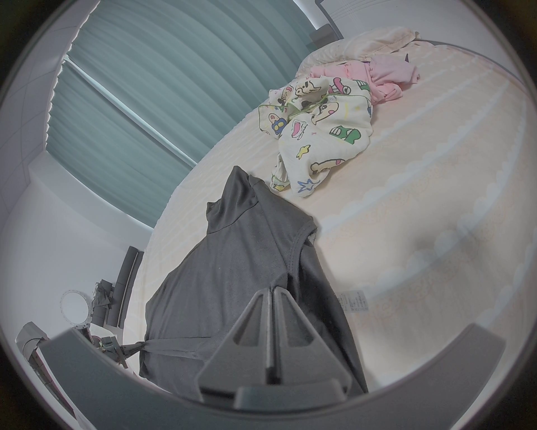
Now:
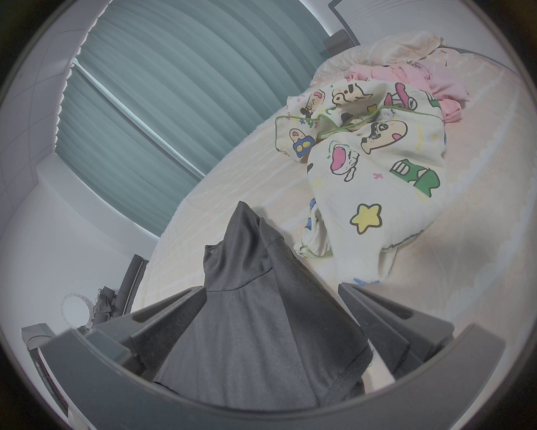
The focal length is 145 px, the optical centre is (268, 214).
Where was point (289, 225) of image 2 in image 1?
[268, 177]
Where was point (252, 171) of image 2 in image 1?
[243, 150]
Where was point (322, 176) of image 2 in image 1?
[285, 139]
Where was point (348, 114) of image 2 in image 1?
[307, 101]
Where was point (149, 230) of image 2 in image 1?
[143, 222]
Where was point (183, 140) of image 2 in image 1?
[175, 130]
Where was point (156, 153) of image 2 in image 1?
[148, 144]
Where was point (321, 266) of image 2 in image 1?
[287, 194]
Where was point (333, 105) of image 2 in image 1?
[296, 96]
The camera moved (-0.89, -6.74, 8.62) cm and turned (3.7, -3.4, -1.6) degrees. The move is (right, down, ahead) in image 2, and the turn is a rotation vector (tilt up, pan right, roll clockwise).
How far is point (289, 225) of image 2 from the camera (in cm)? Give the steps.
Match in image 1: (268, 177)
Lens distortion: small
Corrected for the turn = (268, 177) rotated by (-3.7, 3.4, 1.6) degrees = (277, 187)
Disparity in y = 187 - 225 = -38 px
Pixels from centre = 187 - 214 = -27 px
Depth = (focal length × move down - pixels from centre × move ahead) / disparity = (145 × (-6.74) - (-27) × 8.62) / (-38) = (-977.3 - (-232.74)) / (-38) = -744.56 / (-38) = 19.6 cm
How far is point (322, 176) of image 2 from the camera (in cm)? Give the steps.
Match in image 1: (285, 139)
Lens distortion: small
Corrected for the turn = (285, 139) rotated by (-3.7, 3.4, 1.6) degrees = (295, 150)
Disparity in x = 295 - 322 = -27 px
Pixels from centre = 295 - 268 = 27 px
Depth = (focal length × move right - pixels from centre × move ahead) / disparity = (145 × (-0.89) - 27 × 8.62) / (-27) = (-129.05 - 232.74) / (-27) = -361.79 / (-27) = 13.4 cm
